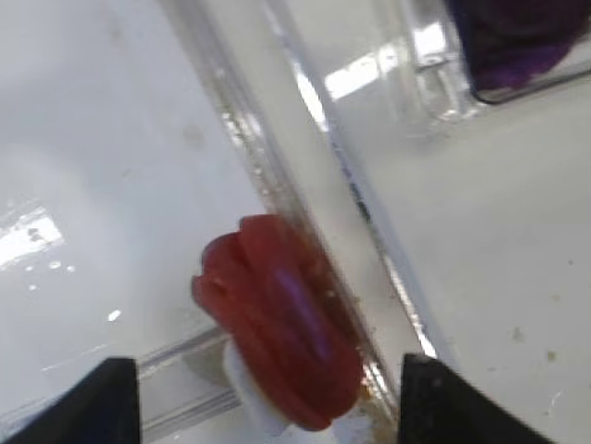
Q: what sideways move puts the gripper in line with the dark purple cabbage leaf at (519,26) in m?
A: 0.095 m right
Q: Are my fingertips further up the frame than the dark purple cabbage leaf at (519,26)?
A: no
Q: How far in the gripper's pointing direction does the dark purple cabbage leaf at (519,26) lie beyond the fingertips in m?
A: 0.145 m
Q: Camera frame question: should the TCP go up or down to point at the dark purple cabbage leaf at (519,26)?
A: up
